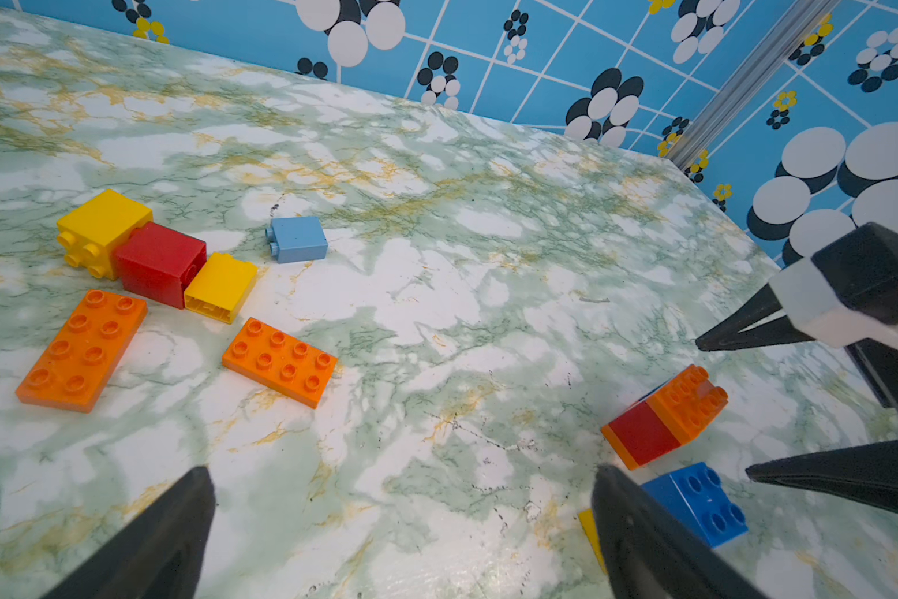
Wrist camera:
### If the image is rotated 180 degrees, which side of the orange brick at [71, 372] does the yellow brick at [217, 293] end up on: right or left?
left

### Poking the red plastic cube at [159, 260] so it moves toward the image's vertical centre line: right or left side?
left

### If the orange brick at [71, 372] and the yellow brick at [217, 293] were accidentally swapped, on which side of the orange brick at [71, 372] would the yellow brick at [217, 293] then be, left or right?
left

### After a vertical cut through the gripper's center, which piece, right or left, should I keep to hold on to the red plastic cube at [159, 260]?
left

